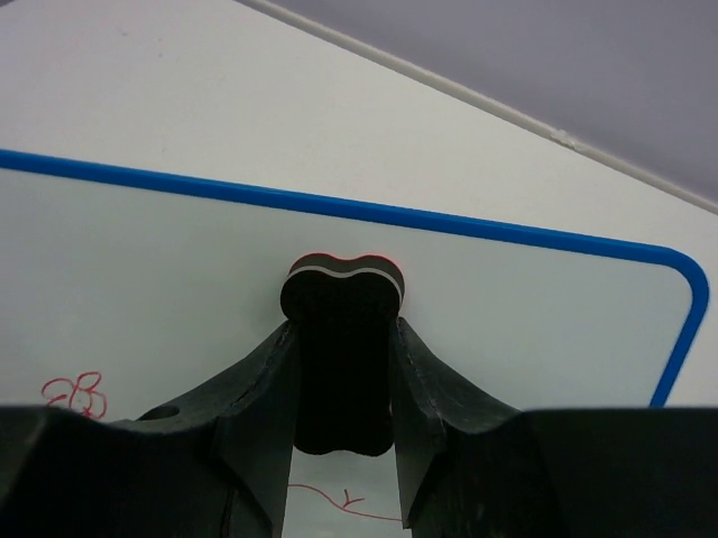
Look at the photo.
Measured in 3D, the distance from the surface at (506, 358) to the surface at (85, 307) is 15.6 centimetres.
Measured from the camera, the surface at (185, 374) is 17.0 centimetres away.
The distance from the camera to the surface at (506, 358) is 16.2 centimetres.
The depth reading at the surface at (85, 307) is 16.3 centimetres.
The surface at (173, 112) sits 42.6 centimetres from the camera.
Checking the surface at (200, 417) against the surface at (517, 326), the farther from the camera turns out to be the surface at (517, 326).
